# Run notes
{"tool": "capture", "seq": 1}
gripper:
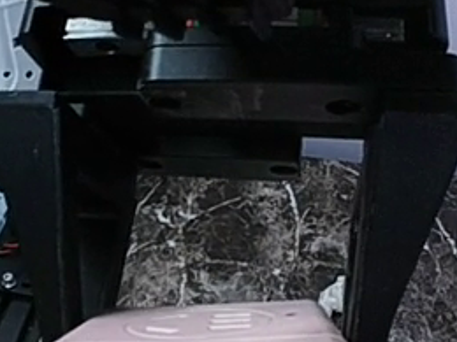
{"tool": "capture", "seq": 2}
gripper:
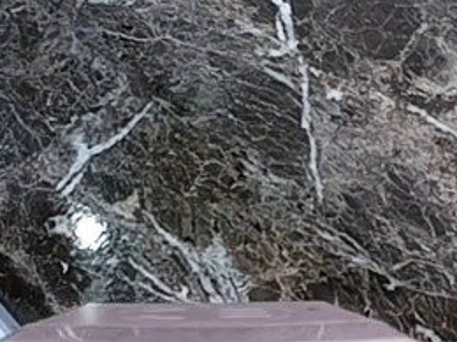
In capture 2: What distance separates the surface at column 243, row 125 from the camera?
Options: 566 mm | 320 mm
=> 320 mm
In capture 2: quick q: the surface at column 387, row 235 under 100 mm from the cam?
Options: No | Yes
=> No
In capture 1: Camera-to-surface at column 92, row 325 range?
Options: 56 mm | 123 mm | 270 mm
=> 123 mm
